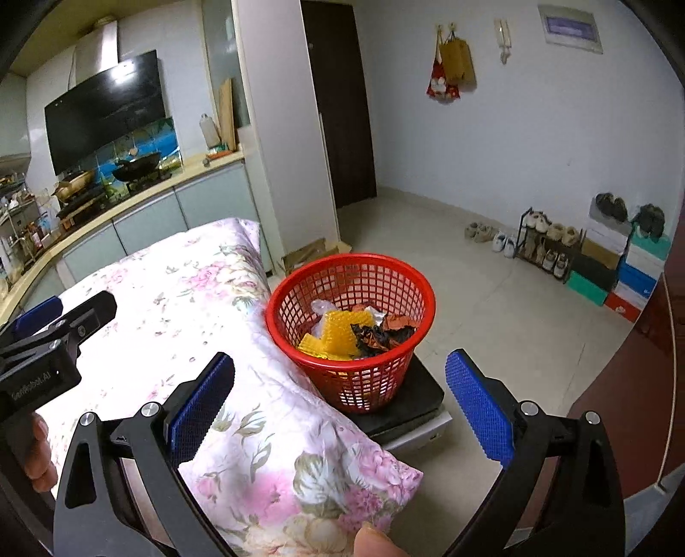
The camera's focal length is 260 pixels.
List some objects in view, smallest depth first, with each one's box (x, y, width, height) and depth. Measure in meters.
1. floral tablecloth: [39, 219, 383, 337]; 0.152 m
2. red plastic basket: [266, 254, 169, 159]; 0.395 m
3. black wok: [112, 152, 49, 31]; 0.937 m
4. shoe: [547, 223, 19, 18]; 1.110 m
5. wooden cutting board: [219, 78, 17, 73]; 1.113 m
6. shoe: [553, 254, 15, 26]; 1.149 m
7. shoe: [536, 214, 15, 20]; 1.190 m
8. shoe: [542, 249, 17, 23]; 1.209 m
9. shoe: [524, 212, 17, 16]; 1.242 m
10. shoe: [503, 236, 13, 22]; 1.425 m
11. shoe: [492, 231, 15, 21]; 1.477 m
12. shoe: [474, 223, 21, 20]; 1.592 m
13. shoe: [465, 222, 14, 18]; 1.646 m

